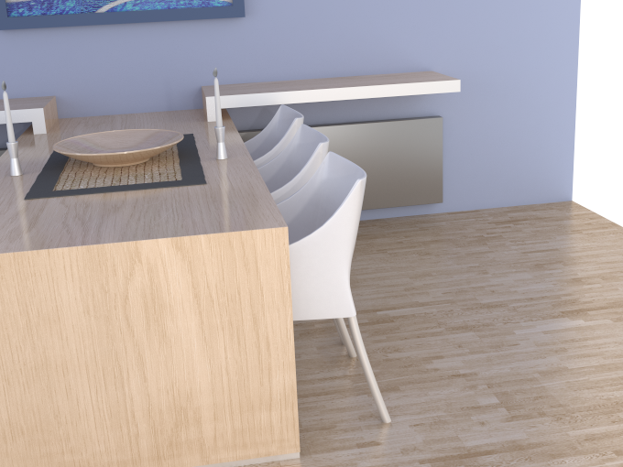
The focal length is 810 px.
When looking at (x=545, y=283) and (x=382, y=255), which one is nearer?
(x=545, y=283)

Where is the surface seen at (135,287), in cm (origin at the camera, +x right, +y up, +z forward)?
(-47, -14, 219)

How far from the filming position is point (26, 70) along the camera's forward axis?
4.19 m

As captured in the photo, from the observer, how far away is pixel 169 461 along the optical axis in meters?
2.36

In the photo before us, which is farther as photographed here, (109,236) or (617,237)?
(617,237)

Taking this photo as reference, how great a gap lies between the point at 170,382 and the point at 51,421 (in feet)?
1.12

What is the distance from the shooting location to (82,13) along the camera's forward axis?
4.09 metres

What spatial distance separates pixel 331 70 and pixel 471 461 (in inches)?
104

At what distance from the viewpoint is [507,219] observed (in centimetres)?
464

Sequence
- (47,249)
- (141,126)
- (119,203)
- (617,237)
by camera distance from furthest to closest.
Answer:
(617,237) > (141,126) > (119,203) > (47,249)

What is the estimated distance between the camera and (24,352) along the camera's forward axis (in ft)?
7.18

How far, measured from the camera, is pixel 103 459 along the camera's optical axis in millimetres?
2321

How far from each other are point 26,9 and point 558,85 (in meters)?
2.96

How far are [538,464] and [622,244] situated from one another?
2116 millimetres

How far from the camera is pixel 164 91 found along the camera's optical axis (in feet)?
14.2

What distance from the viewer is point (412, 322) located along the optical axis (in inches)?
131

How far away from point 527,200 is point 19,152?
2939 mm

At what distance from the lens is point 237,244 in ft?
7.24

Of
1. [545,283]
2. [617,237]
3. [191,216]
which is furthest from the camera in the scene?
[617,237]

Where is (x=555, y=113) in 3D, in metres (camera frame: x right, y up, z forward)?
(1.44, 0.71, 4.77)

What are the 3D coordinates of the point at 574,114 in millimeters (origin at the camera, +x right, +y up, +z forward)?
(1559, 702, 4794)

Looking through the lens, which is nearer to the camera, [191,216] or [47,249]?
[47,249]

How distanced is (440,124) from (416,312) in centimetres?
152
